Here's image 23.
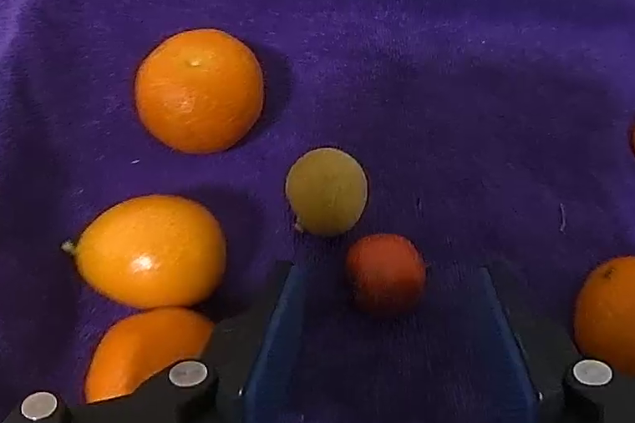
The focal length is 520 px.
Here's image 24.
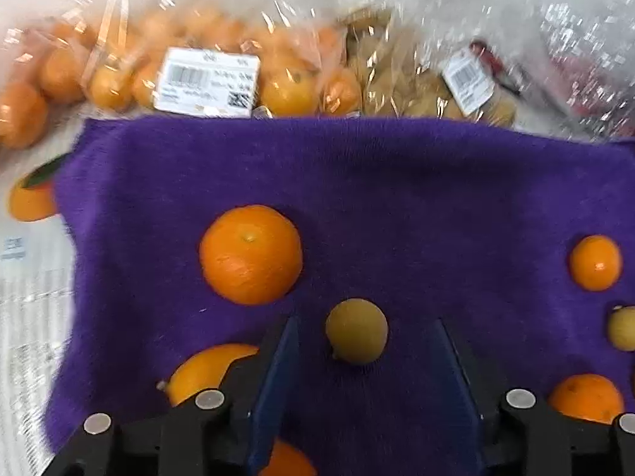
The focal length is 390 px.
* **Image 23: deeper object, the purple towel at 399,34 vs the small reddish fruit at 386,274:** purple towel
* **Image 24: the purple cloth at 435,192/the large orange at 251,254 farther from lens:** purple cloth
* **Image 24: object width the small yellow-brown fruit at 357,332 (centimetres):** 2.4
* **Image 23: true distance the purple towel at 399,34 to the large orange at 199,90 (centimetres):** 8.8
